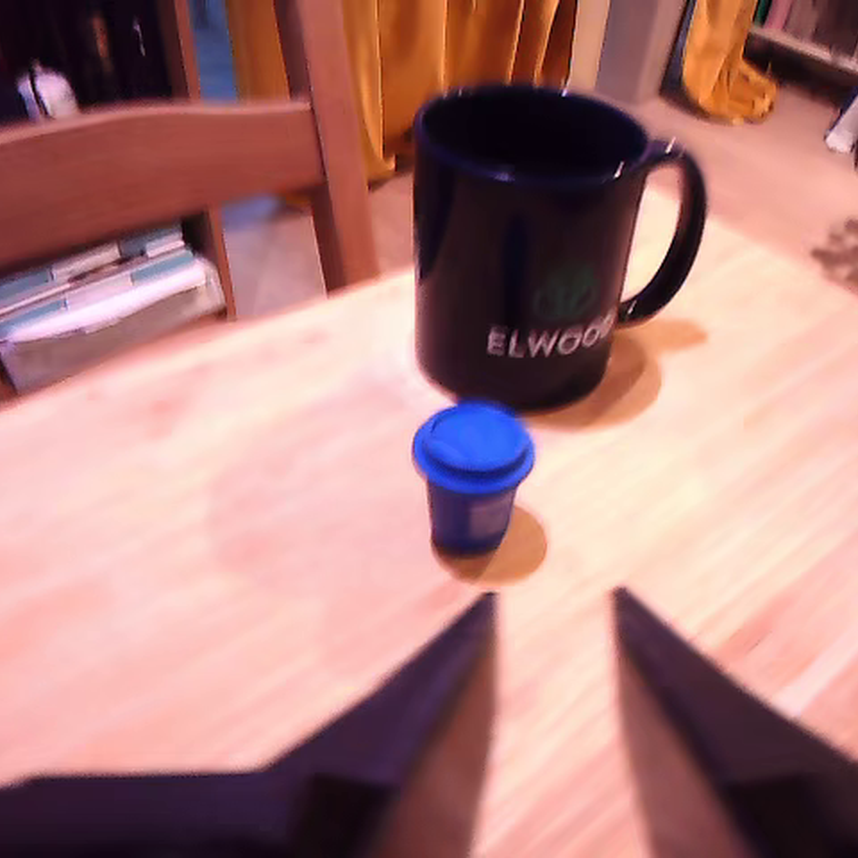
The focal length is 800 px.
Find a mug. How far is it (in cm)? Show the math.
Position in the image: (553, 308)
Opposite edges: (561, 92), (561, 403)
Span in the image = 403 − 92 = 311 px
True span ≈ 11.5 cm
Distance = focal length × true span ÷ span in the image = 800 × 11.5 ÷ 311 = 29.6 cm
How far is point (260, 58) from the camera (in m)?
1.444
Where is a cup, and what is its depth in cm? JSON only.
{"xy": [472, 451], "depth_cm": 23.2}
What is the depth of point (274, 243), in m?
1.613
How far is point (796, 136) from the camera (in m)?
2.280
